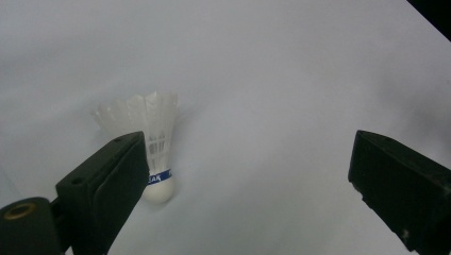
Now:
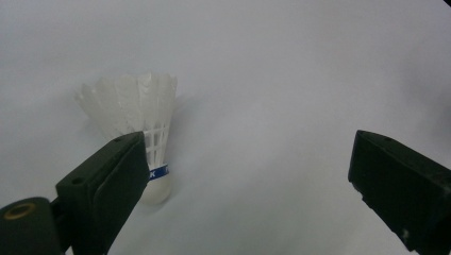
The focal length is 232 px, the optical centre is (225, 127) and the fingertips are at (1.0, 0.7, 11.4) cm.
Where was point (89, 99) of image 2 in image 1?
[105, 115]
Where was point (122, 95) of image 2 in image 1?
[133, 111]
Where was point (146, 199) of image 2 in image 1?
[150, 199]
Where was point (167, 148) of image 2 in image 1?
[170, 154]
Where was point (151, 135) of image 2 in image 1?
[156, 144]
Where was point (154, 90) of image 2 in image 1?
[159, 107]
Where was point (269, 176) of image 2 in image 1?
[262, 177]
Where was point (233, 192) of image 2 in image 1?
[229, 192]
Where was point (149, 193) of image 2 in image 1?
[153, 195]
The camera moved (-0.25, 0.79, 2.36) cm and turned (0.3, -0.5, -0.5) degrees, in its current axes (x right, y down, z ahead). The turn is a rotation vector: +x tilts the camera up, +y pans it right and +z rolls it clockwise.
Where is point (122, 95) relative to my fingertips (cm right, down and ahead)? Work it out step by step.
In image 1: (133, 111)
Lens distortion: small, but there's too little parallax to triangulate reliably
Estimated depth ≈ 12.6 cm
Right of the camera = (x - centre x) · depth / focal length = (122 - 225) · 12.6 / 232 = -5.6 cm
Down from the camera = (y - centre y) · depth / focal length = (95 - 127) · 12.6 / 232 = -1.7 cm
From the fingertips = (right, down, depth) - fingertips = (-5.6, -1.7, 12.6) - (1.0, 0.7, 11.4) = (-6.6, -2.4, 1.2) cm
Between the fingers? no
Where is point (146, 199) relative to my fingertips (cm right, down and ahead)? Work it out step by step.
In image 1: (150, 199)
Lens distortion: small
Without the rotation = (150, 199) rotated by (-0.3, 0.5, 0.5) degrees = (151, 199)
Parallax in x = 151 - 146 = 5 px, too small to triangulate
Estimated depth ≈ 14.5 cm
Right of the camera = (x - centre x) · depth / focal length = (146 - 225) · 14.5 / 232 = -4.9 cm
Down from the camera = (y - centre y) · depth / focal length = (199 - 127) · 14.5 / 232 = 4.5 cm
From the fingertips = (right, down, depth) - fingertips = (-4.9, 4.5, 14.5) - (1.0, 0.7, 11.4) = (-5.9, 3.8, 3.1) cm
Between the fingers? no
